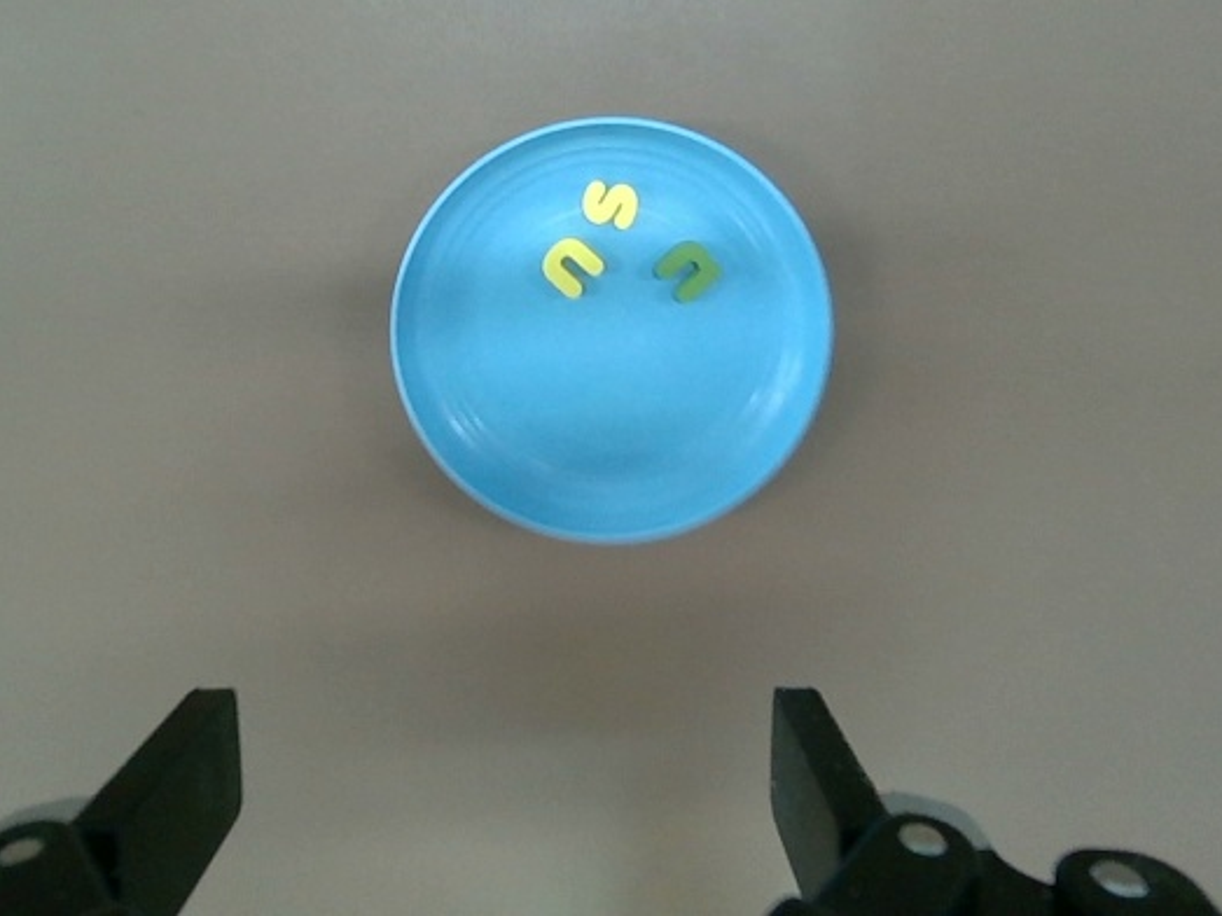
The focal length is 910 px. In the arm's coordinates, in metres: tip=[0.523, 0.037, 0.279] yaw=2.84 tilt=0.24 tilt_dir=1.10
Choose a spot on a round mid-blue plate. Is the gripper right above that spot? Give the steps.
Round mid-blue plate: pixel (613, 314)
Going straight down, the gripper lands at: (565, 315)
Error right in the picture ≈ 0.022 m
Error up in the picture ≈ 0.001 m
Picture right, in the arm's axes = (cos(yaw), sin(yaw)) = (cos(2.84), sin(2.84)) = (-0.955, 0.297)
Picture up, in the arm's axes = (-sin(yaw), cos(yaw)) = (-0.297, -0.955)
Move = error right · picture right + error up · picture up = 0.022 · (-0.955, 0.297) + 0.001 · (-0.297, -0.955) = (-0.021, 0.006) m
Target = tip + move = (0.523, 0.037) + (-0.021, 0.006) = (0.502, 0.043) m
Distance to move = √((-0.021)² + 0.006²) = 0.022 m
Lined up (within 0.02 m)? 0.022 ≥ 0.02, so no
